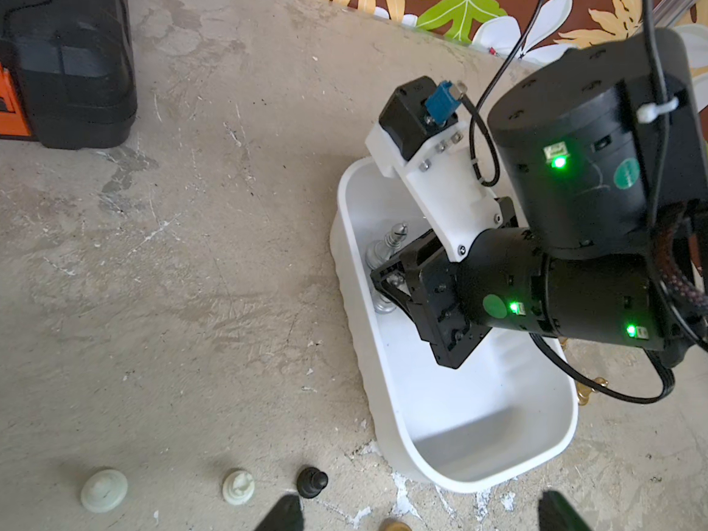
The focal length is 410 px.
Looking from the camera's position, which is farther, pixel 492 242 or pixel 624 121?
pixel 492 242

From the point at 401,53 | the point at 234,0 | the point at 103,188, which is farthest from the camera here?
the point at 401,53

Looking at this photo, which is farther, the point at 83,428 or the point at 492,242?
the point at 83,428

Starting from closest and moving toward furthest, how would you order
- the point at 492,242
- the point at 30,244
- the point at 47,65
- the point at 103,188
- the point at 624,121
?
1. the point at 624,121
2. the point at 492,242
3. the point at 47,65
4. the point at 30,244
5. the point at 103,188

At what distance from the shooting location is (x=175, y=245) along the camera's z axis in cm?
32.3

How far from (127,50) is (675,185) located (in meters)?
0.339

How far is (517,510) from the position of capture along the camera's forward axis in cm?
30.7

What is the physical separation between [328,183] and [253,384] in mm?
187

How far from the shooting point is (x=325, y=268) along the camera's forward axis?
35.3 centimetres

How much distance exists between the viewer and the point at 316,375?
309 mm

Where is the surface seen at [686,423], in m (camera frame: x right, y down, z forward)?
(0.395, 0.176, 0.417)

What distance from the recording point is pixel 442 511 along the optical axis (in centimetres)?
29.0

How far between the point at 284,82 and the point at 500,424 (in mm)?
372

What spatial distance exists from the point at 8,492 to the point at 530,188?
28.6 centimetres

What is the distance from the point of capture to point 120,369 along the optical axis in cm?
27.5

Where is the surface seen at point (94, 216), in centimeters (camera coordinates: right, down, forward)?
(-17.0, -3.0, 31.4)

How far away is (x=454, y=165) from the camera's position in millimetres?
229

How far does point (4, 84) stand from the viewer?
27.2 centimetres

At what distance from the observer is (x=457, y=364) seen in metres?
0.238

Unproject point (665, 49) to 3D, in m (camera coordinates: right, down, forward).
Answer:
(0.101, -0.066, 0.120)

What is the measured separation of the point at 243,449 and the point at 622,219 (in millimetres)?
250

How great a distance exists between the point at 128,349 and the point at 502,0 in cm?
65.3

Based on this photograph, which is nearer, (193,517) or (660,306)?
(660,306)
